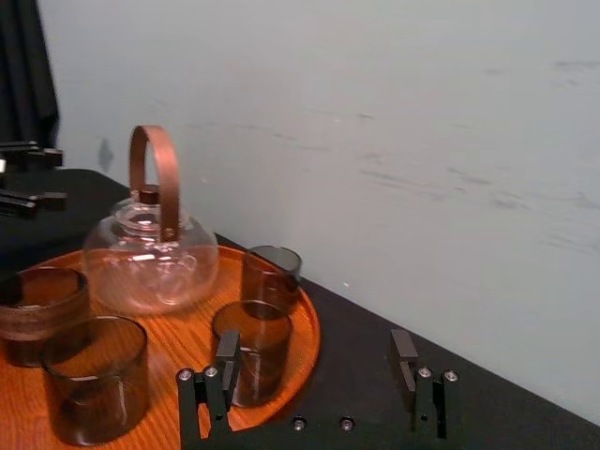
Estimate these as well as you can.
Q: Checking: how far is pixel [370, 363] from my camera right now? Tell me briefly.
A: About 36.7 centimetres.
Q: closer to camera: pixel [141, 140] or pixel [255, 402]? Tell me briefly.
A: Pixel [255, 402] sits closer.
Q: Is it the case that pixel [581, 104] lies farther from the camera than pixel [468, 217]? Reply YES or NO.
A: NO
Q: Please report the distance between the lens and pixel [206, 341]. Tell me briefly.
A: Estimated at 36.3 centimetres.
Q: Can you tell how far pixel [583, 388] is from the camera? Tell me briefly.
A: Approximately 33.5 centimetres.
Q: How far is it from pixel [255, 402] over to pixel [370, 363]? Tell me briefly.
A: Just about 12.9 centimetres.
